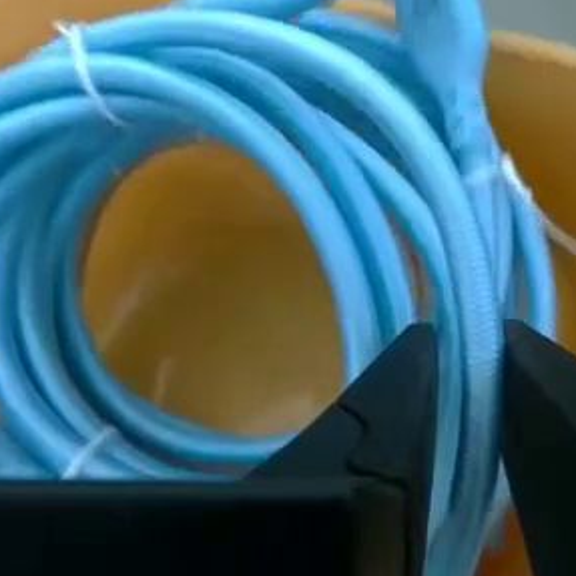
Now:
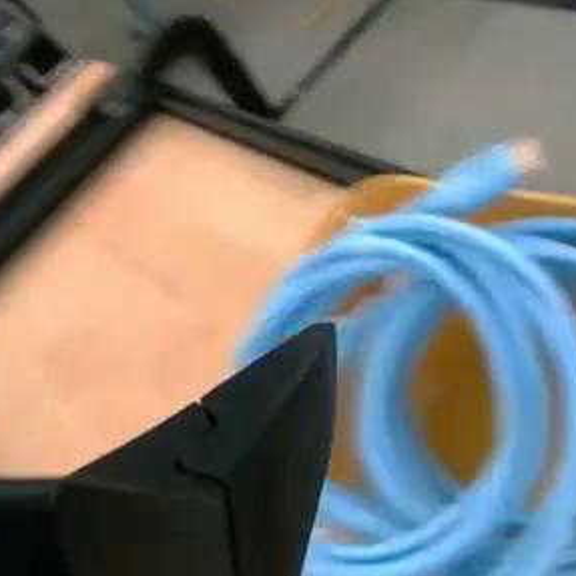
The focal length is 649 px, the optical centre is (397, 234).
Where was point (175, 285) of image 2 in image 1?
out of view
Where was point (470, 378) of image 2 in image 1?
[178, 245]
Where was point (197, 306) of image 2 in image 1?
out of view
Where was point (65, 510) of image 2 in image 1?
on the gripper
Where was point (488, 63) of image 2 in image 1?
out of view
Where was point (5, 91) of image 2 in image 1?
out of view
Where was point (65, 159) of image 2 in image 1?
out of view
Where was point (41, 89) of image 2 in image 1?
out of view
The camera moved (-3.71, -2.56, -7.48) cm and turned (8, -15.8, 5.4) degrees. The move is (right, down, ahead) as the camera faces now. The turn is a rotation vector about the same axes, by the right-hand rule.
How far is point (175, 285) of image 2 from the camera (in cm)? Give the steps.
Same point in image 1: out of view, so can't triangulate
Depth: about 42.6 cm
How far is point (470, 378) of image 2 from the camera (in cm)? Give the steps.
Same point in image 1: (178, 245)
Lens distortion: small
Corrected for the turn = (178, 245) rotated by (-8, 15.8, -5.4) degrees = (369, 346)
Disparity in x = 369 - 470 = -101 px
Pixels from centre = 369 - 397 = -28 px
Depth = (focal length * move right - pixels from centre * move ahead) / disparity = (649 * (-3.71) - (-28) * (-7.48)) / (-101) = (-2407.79 - 209.44) / (-101) = -2617.23 / (-101) = 25.9 cm
